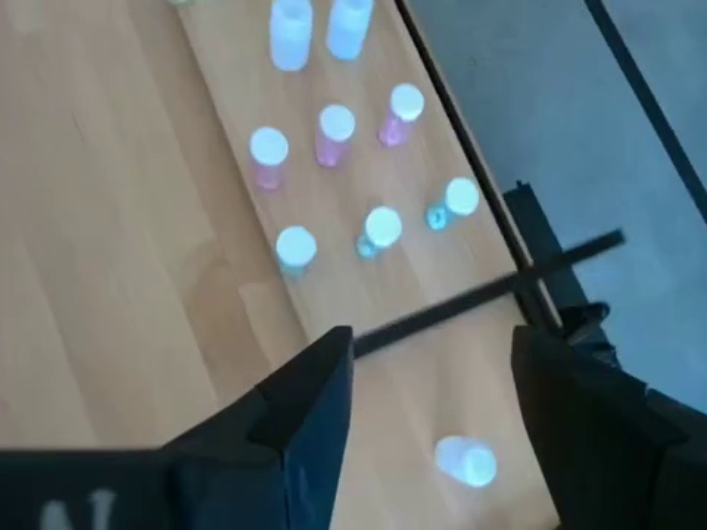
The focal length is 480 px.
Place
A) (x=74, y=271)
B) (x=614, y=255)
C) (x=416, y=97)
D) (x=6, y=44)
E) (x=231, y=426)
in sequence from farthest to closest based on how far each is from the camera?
(x=614, y=255)
(x=6, y=44)
(x=74, y=271)
(x=416, y=97)
(x=231, y=426)

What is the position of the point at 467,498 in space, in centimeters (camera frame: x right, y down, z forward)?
(10.3, 21.0, 42.4)

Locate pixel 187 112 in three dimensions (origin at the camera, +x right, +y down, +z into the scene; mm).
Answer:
(-153, -141, 451)

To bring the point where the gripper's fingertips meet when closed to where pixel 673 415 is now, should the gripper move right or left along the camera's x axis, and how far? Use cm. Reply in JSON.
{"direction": "right", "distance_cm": 2.5}

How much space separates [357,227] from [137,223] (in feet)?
0.62

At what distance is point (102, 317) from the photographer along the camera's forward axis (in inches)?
15.97

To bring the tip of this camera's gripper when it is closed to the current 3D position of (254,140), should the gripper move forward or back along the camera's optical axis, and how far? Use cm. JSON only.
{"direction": "forward", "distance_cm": 23.2}

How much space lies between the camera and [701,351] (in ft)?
4.74

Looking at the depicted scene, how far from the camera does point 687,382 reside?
1414 mm

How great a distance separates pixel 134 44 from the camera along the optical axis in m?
0.46

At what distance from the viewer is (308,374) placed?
78mm

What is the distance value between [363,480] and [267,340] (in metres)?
0.15

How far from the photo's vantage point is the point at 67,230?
1.361 feet

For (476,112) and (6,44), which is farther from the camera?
(476,112)

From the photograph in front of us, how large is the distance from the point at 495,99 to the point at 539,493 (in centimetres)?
131.0

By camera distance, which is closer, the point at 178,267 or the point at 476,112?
the point at 178,267

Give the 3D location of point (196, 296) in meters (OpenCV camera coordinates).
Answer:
(-0.134, 0.027, 0.421)

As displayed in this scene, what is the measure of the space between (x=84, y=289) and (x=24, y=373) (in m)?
0.08

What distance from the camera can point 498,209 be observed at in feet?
1.50

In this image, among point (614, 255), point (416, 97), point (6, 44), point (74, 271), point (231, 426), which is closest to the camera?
point (231, 426)

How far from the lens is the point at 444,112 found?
44.1 cm

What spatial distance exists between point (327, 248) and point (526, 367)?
1.033 feet

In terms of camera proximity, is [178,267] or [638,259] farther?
[638,259]

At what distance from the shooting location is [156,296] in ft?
1.36

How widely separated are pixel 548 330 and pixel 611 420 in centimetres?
41.6

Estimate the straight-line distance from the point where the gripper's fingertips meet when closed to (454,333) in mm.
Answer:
353

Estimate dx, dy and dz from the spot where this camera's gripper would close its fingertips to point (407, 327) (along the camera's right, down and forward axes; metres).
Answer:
(0.027, 0.034, 0.287)
